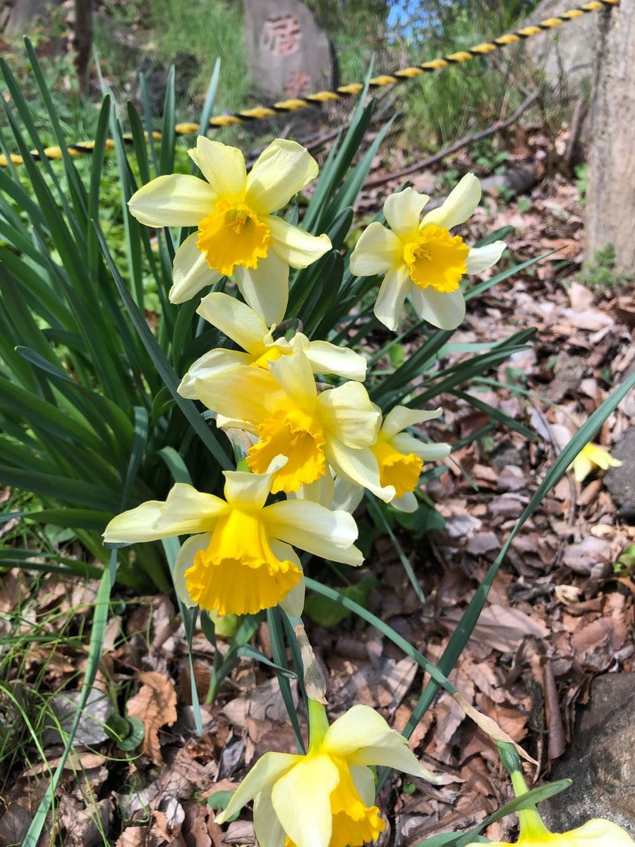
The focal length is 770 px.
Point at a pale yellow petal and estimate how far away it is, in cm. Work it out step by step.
Pixel: (371, 742)
Edges: (331, 724), (430, 775)
Size in pixels = √((430 - 331)² + (775 - 724)²) = 111 px
True size ≈ 3.4 cm
Depth = focal length × true size / size in pixels = 770 × 3.4 / 111 = 23.6 cm
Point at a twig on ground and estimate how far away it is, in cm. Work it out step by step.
Pixel: (454, 145)
Edges: (364, 186), (537, 98)
Size in pixels = √((537 - 364)² + (186 - 98)²) = 194 px
True size ≈ 19.6 cm
Depth = focal length × true size / size in pixels = 770 × 19.6 / 194 = 77.8 cm
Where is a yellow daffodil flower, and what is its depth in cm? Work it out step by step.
Pixel: (240, 543)
Edges: (106, 530), (360, 553)
Size in pixels = √((360 - 106)² + (553 - 530)²) = 255 px
True size ≈ 8.1 cm
Depth = focal length × true size / size in pixels = 770 × 8.1 / 255 = 24.5 cm
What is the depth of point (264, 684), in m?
0.387
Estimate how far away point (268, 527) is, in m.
0.250
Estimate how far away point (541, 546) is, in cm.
46.7
